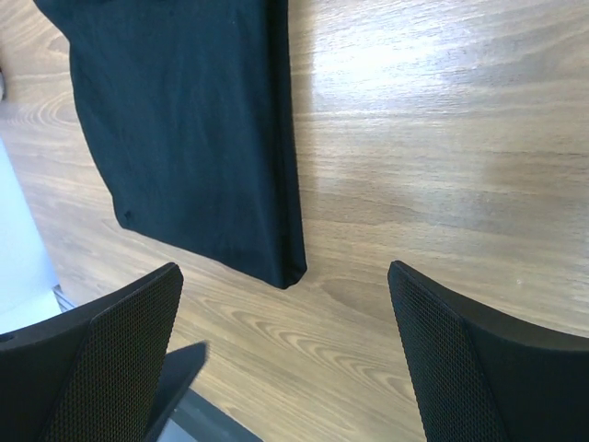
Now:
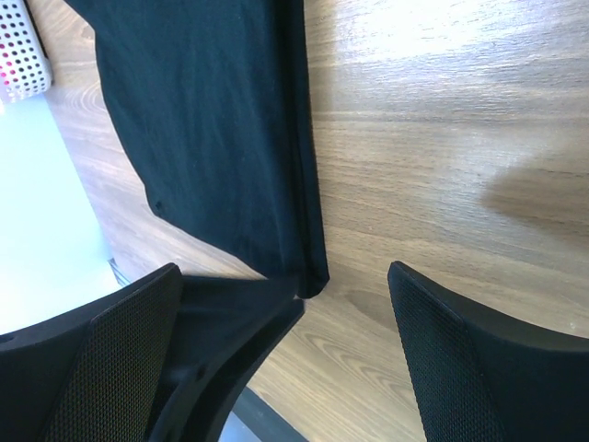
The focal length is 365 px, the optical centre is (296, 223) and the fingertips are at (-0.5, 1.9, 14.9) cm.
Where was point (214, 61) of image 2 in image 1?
[203, 63]
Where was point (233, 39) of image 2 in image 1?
[224, 44]
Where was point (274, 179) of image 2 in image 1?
[259, 173]
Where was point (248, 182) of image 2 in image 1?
[232, 179]
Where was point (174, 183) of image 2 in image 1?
[149, 187]
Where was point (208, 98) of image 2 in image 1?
[194, 99]
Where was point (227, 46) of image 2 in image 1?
[217, 49]
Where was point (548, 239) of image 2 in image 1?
[497, 209]
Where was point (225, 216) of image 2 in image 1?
[204, 216]
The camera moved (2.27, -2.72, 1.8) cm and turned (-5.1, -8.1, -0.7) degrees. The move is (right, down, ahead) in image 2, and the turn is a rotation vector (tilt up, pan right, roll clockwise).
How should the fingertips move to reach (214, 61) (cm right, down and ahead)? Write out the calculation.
Match in image 1: (203, 63)
Lens distortion: small
With the camera's turn undone = (203, 63) rotated by (5.1, 8.1, 0.7) degrees = (256, 26)
Shift in x = 256 - 214 = 42 px
Pixels from centre = 256 - 296 = -40 px
Depth = (focal length · move right - pixels from centre · move ahead) / shift = (365 · 2.27 - (-40) · 1.8) / 42 = (828.55 - (-72)) / 42 = 900.55 / 42 = 21.4 cm
Right of the camera ≈ -4.8 cm
Down from the camera ≈ -9.7 cm
Offset = (right, down, depth) - fingertips = (-4.8, -9.7, 21.4) - (-0.5, 1.9, 14.9) = (-4.3, -11.6, 6.5) cm
Between the fingers? no
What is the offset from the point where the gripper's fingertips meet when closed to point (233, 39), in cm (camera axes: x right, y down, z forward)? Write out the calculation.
Match in image 1: (224, 44)
Lens distortion: small
With the camera's turn undone = (224, 44) rotated by (5.1, 8.1, 0.7) degrees = (277, 5)
Shift in x = 277 - 233 = 44 px
Pixels from centre = 277 - 296 = -19 px
Depth = (focal length · move right - pixels from centre · move ahead) / shift = (365 · 2.27 - (-19) · 1.8) / 44 = (828.55 - (-34.2)) / 44 = 862.75 / 44 = 19.6 cm
Right of the camera = (x - centre x) · depth / focal length = (233 - 296) · 19.6 / 365 = -3.4 cm
Down from the camera = (y - centre y) · depth / focal length = (39 - 223) · 19.6 / 365 = -9.9 cm
Offset = (right, down, depth) - fingertips = (-3.4, -9.9, 19.6) - (-0.5, 1.9, 14.9) = (-2.9, -11.8, 4.7) cm
Between the fingers? no
